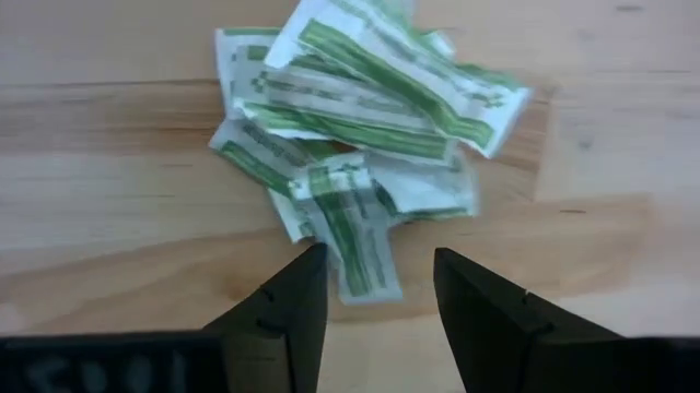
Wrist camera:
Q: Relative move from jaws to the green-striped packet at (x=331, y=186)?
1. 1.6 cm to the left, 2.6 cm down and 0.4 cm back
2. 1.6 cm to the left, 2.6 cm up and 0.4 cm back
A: 2
